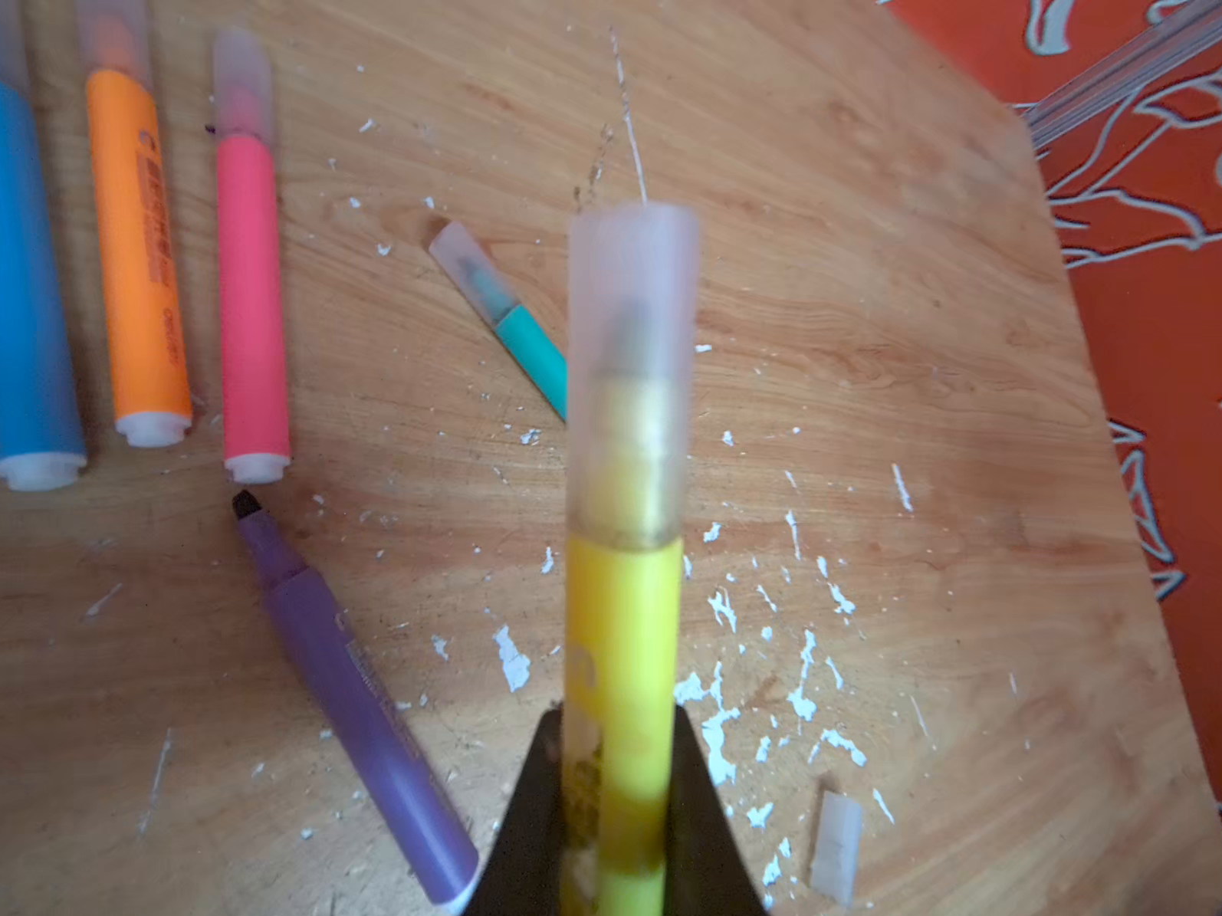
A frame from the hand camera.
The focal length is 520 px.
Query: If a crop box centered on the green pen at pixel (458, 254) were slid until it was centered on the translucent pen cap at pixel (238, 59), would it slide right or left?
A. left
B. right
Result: A
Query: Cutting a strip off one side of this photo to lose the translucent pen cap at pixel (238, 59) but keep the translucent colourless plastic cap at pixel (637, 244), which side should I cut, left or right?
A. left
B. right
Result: A
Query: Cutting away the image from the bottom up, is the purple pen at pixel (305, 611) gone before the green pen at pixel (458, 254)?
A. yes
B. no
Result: A
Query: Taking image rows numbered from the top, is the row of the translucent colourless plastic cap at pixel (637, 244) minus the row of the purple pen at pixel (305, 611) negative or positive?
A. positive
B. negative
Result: B
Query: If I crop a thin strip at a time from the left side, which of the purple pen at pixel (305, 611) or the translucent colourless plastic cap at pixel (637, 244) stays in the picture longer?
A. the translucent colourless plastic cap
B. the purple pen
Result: A
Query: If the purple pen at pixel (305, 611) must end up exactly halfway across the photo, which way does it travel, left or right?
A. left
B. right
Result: B
